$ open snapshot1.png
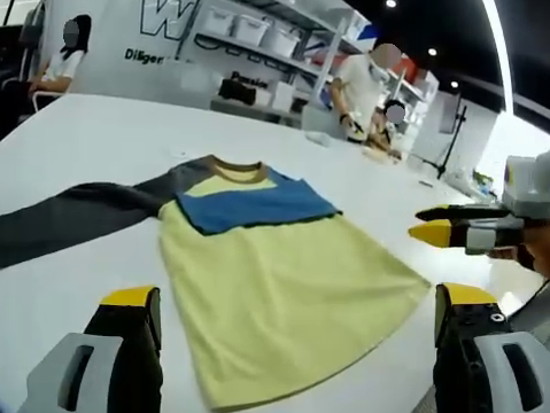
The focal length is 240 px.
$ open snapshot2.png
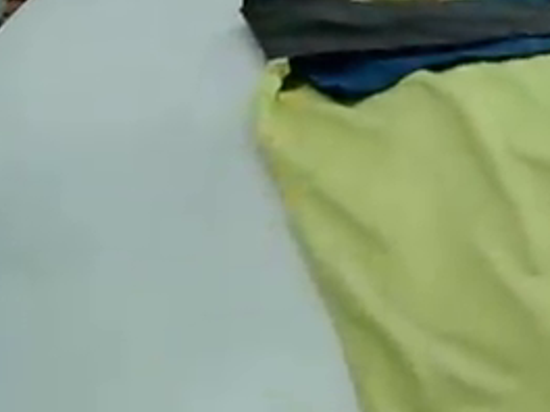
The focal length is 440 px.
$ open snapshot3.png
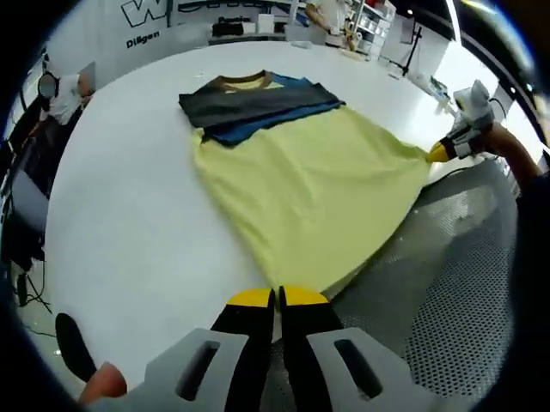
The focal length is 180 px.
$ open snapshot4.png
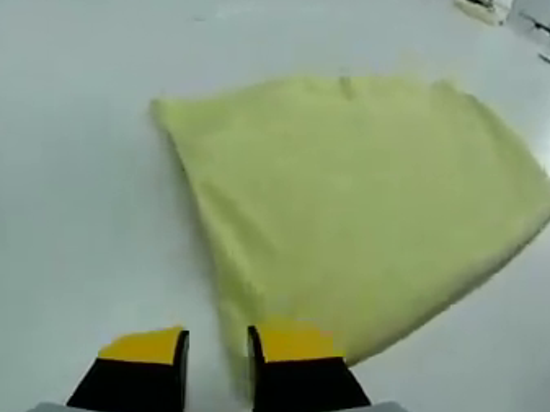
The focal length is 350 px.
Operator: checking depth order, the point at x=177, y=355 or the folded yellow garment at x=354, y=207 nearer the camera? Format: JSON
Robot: {"estimate": "point at x=177, y=355"}
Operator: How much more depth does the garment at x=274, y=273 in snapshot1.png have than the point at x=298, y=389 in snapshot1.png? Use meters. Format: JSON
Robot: {"estimate_m": 0.121}
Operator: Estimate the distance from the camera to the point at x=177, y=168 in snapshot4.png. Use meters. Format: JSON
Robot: {"estimate_m": 0.214}
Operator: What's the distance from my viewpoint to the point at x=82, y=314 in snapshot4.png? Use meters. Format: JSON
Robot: {"estimate_m": 0.140}
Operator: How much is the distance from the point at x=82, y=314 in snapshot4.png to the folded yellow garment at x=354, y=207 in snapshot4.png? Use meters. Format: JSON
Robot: {"estimate_m": 0.166}
